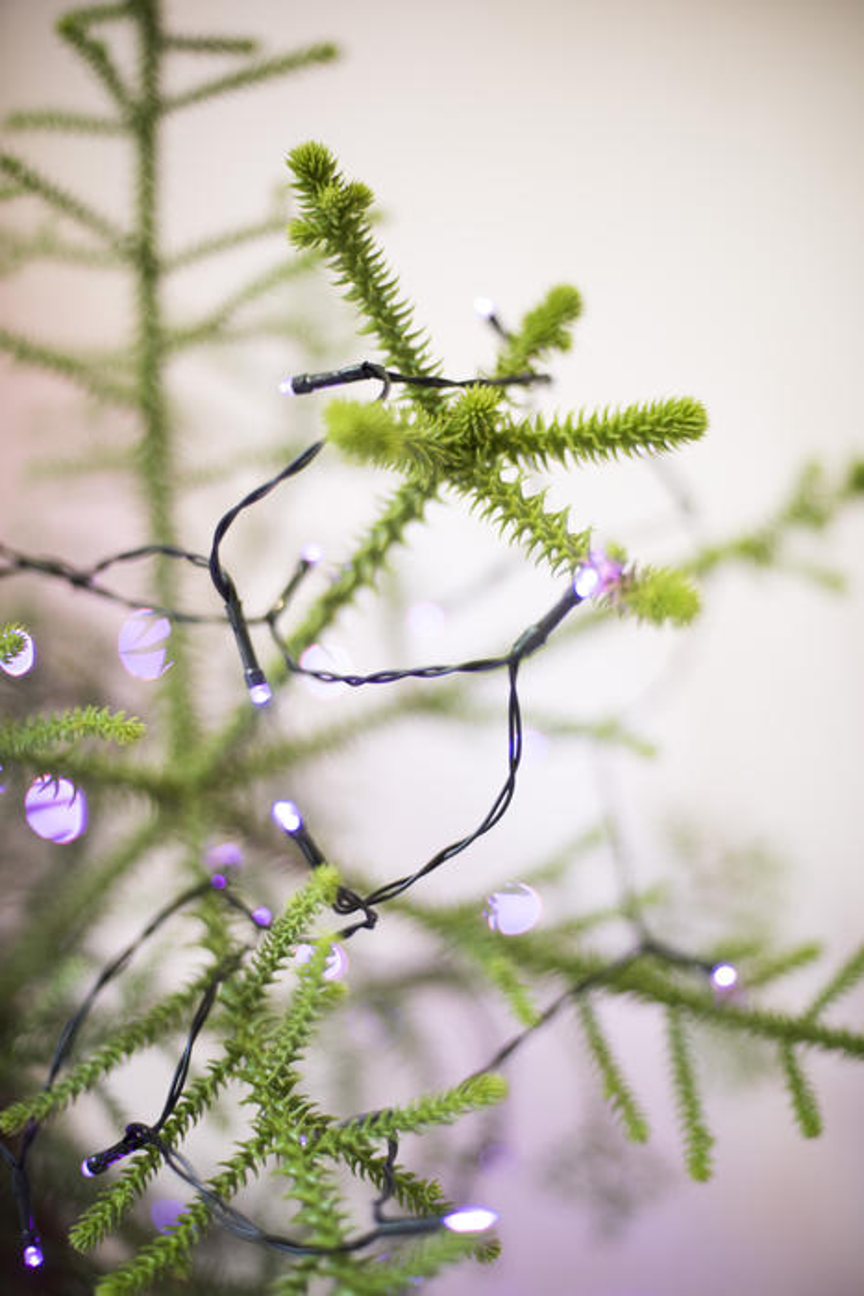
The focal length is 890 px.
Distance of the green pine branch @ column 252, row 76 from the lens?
That's 291 millimeters.
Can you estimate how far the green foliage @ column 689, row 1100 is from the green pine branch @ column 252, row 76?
I'd say 354 millimeters.
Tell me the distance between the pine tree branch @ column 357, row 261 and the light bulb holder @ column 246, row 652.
~103 millimeters
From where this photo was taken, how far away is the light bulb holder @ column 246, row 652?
Maybe 242 millimeters.
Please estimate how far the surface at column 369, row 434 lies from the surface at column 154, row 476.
Close to 178 millimeters.
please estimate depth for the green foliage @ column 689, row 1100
Roughly 270 millimeters from the viewpoint.
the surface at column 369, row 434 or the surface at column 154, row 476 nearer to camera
The surface at column 369, row 434 is the nearer one.
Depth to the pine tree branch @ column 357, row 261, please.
The camera is 204 millimeters from the pine tree branch @ column 357, row 261.
